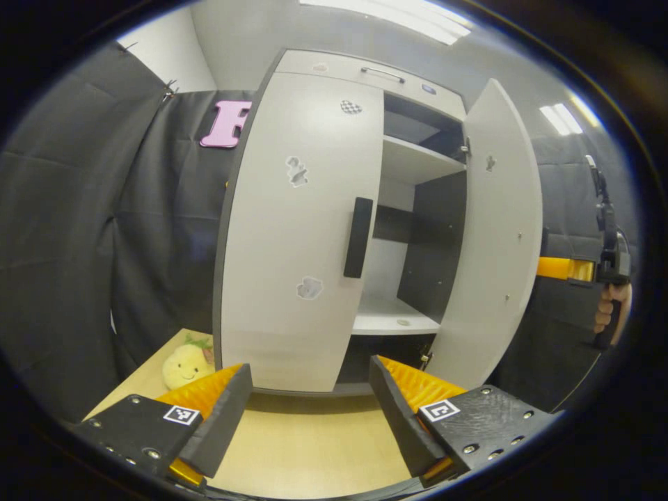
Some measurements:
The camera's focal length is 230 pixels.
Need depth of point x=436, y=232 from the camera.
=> 620 millimetres
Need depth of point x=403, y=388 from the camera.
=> 99 millimetres
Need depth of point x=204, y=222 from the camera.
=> 843 millimetres
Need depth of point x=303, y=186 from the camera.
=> 394 millimetres
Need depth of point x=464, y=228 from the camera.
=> 498 millimetres
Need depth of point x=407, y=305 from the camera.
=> 717 millimetres
